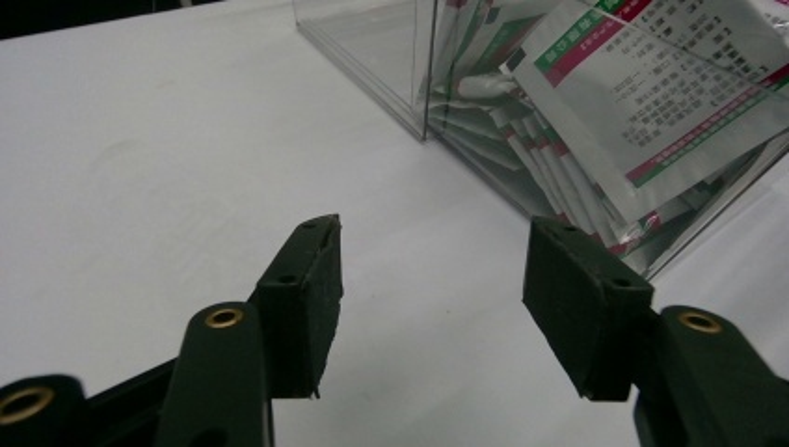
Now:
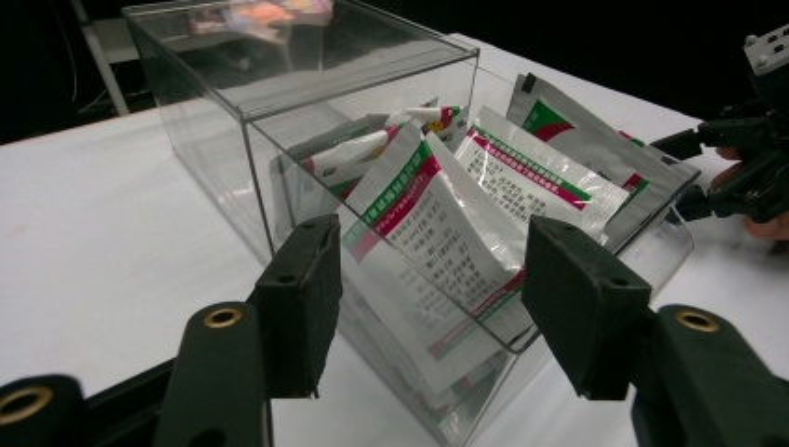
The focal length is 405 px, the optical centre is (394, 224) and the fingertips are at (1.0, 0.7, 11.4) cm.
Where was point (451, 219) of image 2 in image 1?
[709, 5]
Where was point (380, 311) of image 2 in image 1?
[570, 140]
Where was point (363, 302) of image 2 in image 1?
[551, 135]
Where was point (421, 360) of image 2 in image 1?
[613, 190]
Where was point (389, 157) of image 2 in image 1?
out of view
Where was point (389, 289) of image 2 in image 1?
[594, 109]
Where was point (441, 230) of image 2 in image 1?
[688, 23]
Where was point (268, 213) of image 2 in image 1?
[418, 68]
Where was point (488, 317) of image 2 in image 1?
[736, 118]
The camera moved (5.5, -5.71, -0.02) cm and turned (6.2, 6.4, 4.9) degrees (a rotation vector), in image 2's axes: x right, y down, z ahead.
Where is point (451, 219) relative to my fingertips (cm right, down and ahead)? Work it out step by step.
Match in image 1: (709, 5)
Lens distortion: small
With the camera's turn undone = (709, 5) rotated by (-6.2, -6.4, -4.9) degrees = (613, 51)
Disparity in y = 51 − 219 = -168 px
Pixels from centre = 51 − 224 = -173 px
Depth = (focal length × move down − pixels from centre × move ahead) / disparity = (405 × (-5.71) − (-173) × (-0.02)) / (-168) = (-2312.55 − 3.46) / (-168) = -2316.01 / (-168) = 13.8 cm
Right of the camera = (x − centre x) × depth / focal length = (451 − 394) × 13.8 / 405 = 1.9 cm
Down from the camera = (y − centre y) × depth / focal length = (219 − 224) × 13.8 / 405 = -0.2 cm
Offset = (right, down, depth) − fingertips = (1.9, -0.2, 13.8) − (1.0, 0.7, 11.4) = (0.9, -0.9, 2.4) cm
If I closed now, would that point be between the fingertips? no
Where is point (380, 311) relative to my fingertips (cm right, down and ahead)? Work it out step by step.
Match in image 1: (570, 140)
Lens distortion: small
With the camera's turn undone = (570, 140) rotated by (-6.2, -6.4, -4.9) degrees = (511, 175)
Disparity in y = 175 − 311 = -136 px
Pixels from centre = 175 − 224 = -49 px
Depth = (focal length × move down − pixels from centre × move ahead) / disparity = (405 × (-5.71) − (-49) × (-0.02)) / (-136) = (-2312.55 − 0.98) / (-136) = -2313.53 / (-136) = 17.0 cm
Right of the camera = (x − centre x) × depth / focal length = (380 − 394) × 17.0 / 405 = -0.6 cm
Down from the camera = (y − centre y) × depth / focal length = (311 − 224) × 17.0 / 405 = 3.7 cm
Offset = (right, down, depth) − fingertips = (-0.6, 3.7, 17.0) − (1.0, 0.7, 11.4) = (-1.6, 3.0, 5.6) cm
If I closed now, would that point be between the fingertips? no
